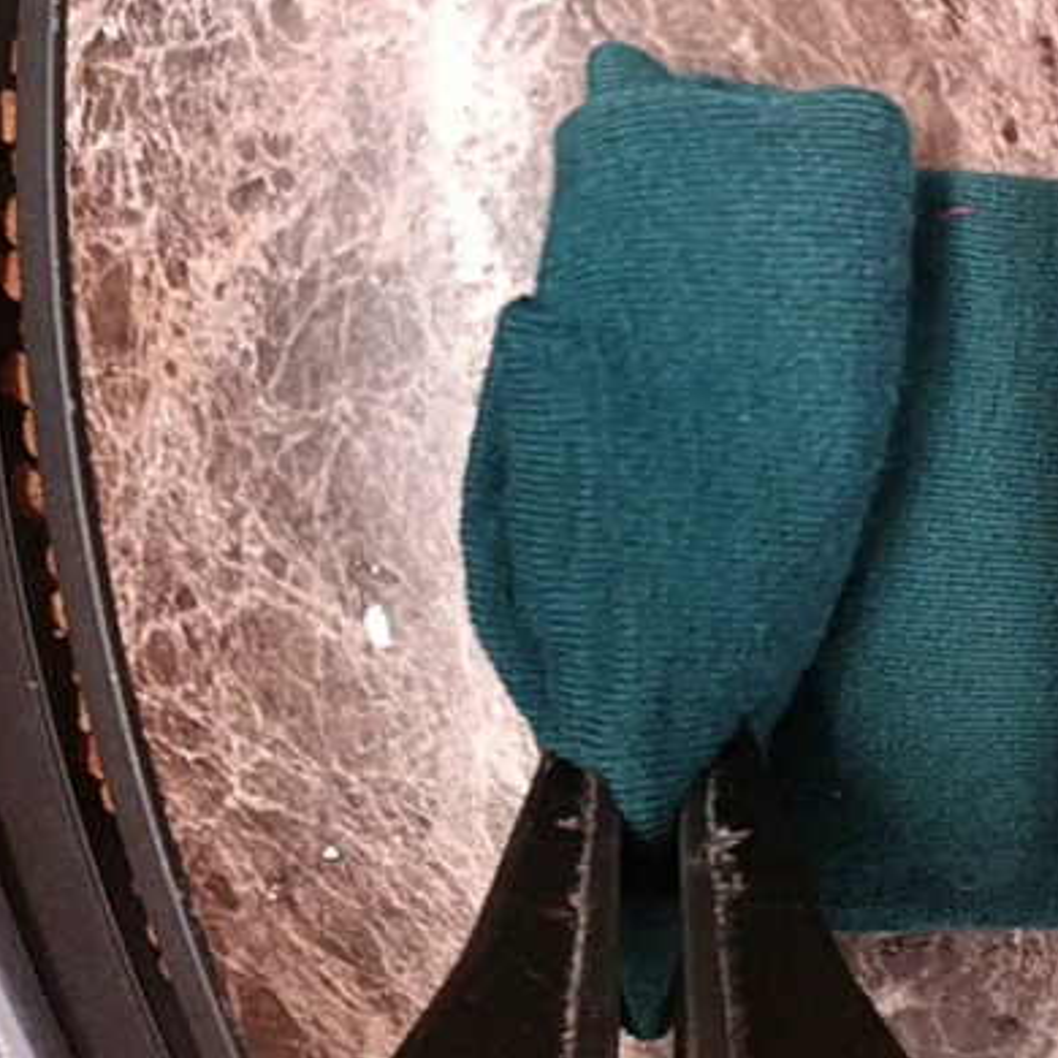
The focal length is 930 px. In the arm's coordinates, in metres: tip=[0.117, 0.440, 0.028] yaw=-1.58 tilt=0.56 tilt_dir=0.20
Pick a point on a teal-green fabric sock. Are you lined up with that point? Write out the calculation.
Teal-green fabric sock: pixel (698, 486)
Where the gripper would land: (652, 764)
Error right in the picture: about 0.005 m
Error up in the picture: about 0.026 m
Picture right, in the arm's axes = (cos(yaw), sin(yaw)) = (cos(-1.58), sin(-1.58)) = (-0.009, -1.000)
Picture up, in the arm's axes = (-sin(yaw), cos(yaw)) = (1.000, -0.009)
Move = error right * picture right + error up * picture up = 0.005 * (-0.009, -1.000) + 0.026 * (1.000, -0.009) = (0.026, -0.005) m
Target = tip + move = (0.117, 0.440) + (0.026, -0.005) = (0.143, 0.435) m
Length of the move = sqrt(0.026^2 + (-0.005)^2) = 0.026 m
Lined up (within 0.02 m)? 0.026 >= 0.02, so no
